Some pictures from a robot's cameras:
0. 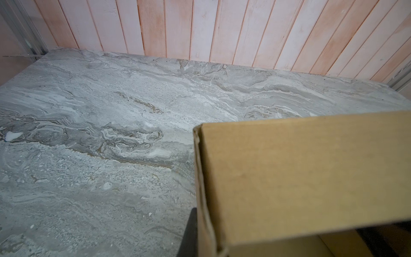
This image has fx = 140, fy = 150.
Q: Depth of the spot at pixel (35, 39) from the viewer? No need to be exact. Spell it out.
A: Three hundred ninety millimetres
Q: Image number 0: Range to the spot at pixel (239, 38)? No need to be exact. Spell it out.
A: Four hundred twenty-nine millimetres
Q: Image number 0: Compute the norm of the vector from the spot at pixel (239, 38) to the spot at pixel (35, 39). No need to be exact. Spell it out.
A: Five hundred sixty-six millimetres
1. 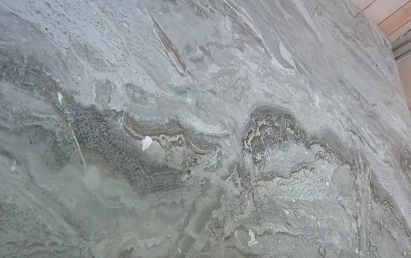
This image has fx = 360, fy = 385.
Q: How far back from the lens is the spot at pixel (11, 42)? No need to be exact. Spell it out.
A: Two hundred fifty-one millimetres
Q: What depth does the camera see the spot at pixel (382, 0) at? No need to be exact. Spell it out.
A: Seven hundred thirteen millimetres
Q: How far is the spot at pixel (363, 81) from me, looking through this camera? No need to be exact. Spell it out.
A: Six hundred millimetres
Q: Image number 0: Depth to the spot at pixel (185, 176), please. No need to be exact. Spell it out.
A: Two hundred eighteen millimetres
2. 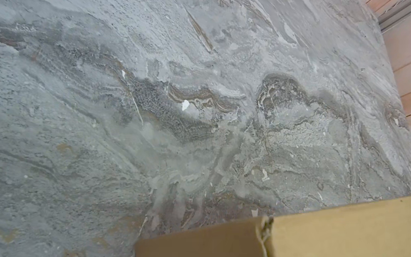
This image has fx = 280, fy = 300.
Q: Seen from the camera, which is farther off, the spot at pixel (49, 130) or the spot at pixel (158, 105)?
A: The spot at pixel (158, 105)
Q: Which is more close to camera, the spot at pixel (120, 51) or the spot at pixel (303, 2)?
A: The spot at pixel (120, 51)
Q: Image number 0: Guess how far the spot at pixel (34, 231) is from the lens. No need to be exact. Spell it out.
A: One hundred fifty-eight millimetres
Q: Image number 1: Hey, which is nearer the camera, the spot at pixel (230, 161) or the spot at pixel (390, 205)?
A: The spot at pixel (230, 161)
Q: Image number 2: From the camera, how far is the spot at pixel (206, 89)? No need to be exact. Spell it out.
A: Three hundred fourteen millimetres
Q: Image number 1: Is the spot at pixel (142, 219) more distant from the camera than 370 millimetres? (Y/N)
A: N
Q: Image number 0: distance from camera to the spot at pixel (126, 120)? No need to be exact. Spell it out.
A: Two hundred seventy-three millimetres
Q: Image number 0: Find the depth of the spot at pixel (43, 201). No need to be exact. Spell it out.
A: One hundred seventy-six millimetres
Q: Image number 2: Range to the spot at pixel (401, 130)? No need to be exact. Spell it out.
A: Five hundred ninety-six millimetres
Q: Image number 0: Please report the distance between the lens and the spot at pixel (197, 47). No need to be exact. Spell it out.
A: Four hundred forty-one millimetres
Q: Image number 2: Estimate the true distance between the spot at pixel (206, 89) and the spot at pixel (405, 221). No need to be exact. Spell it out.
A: Two hundred twenty millimetres
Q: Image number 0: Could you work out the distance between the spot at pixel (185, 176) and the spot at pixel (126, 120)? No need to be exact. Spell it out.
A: One hundred fifty-four millimetres
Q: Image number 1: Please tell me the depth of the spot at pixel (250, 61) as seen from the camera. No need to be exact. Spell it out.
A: Four hundred six millimetres
